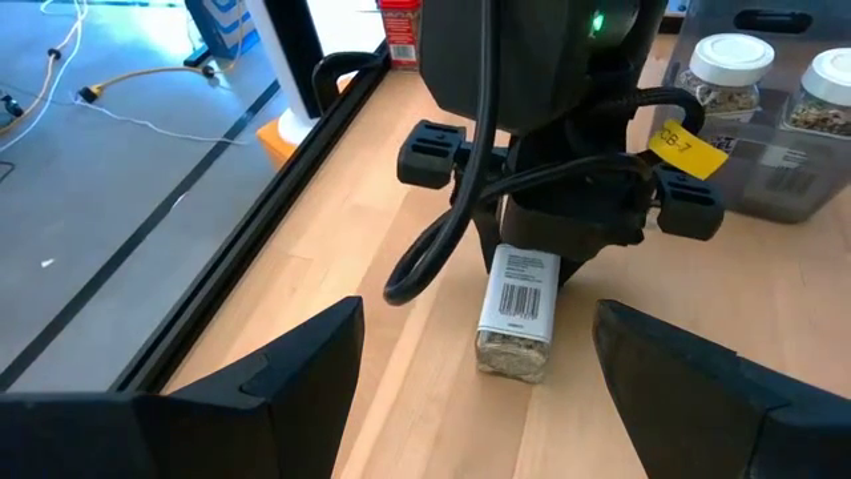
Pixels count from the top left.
Q: If the camera pans left, does the white lid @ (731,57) leave the frame later or earlier than whatever is at the centre right now?
A: Earlier
Q: After a vertical flip (top swapped with bottom), which half of the image would the white lid be in, left or right?
A: Right
